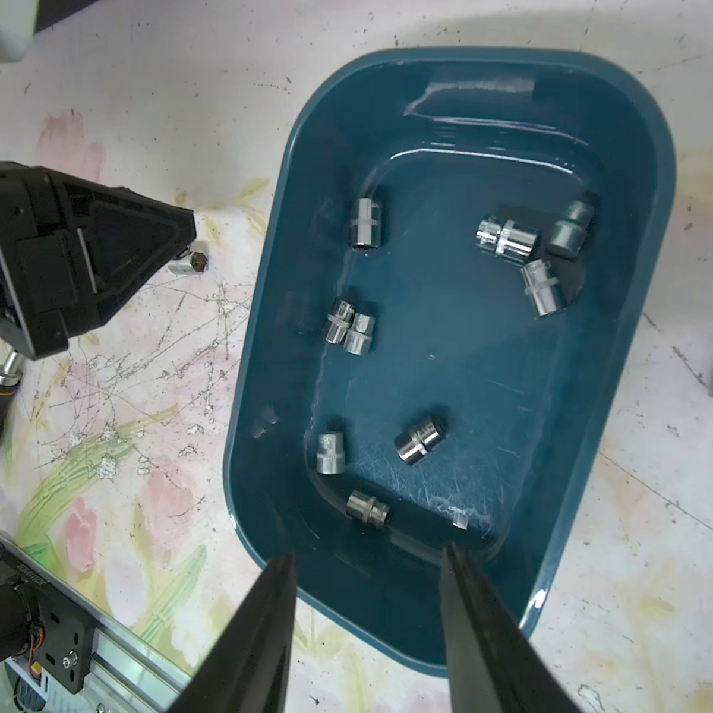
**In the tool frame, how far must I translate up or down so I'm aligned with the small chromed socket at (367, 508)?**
down: 3.9 in

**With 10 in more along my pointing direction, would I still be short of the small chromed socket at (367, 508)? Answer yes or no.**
no

